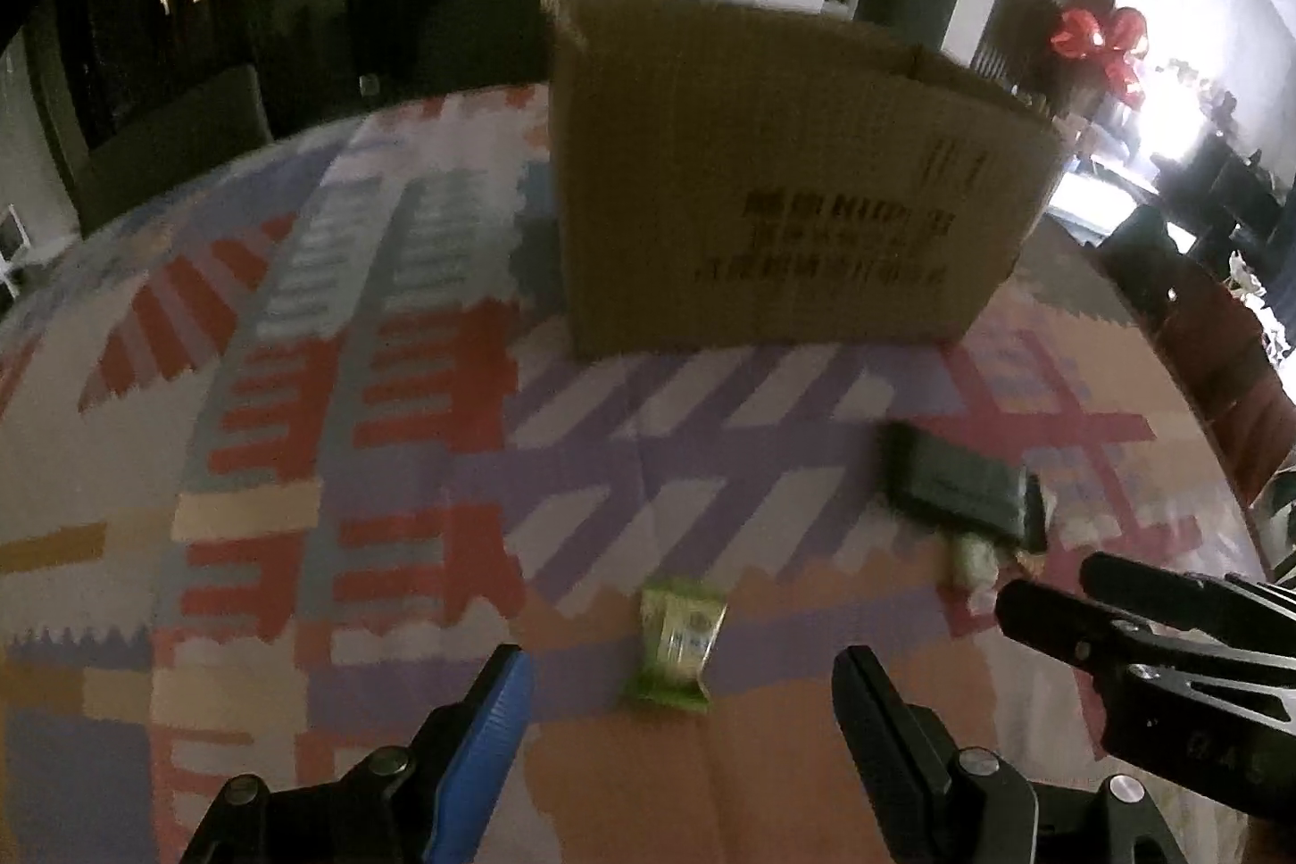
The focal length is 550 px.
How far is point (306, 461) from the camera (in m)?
0.210
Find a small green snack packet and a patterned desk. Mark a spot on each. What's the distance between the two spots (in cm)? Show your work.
Small green snack packet: at (677, 640), depth ≈ 18.3 cm
Patterned desk: at (242, 461), depth ≈ 20.5 cm
Difference in the image plane ≈ 22.5 cm
Depth difference = 20.5 − 18.3 = 2.2 cm
Straight-line distance = √(difference in the image plane² + depth difference²) = √(22.5² + 2.2²) = 22.6 cm
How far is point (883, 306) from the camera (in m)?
0.253
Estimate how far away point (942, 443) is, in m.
0.240
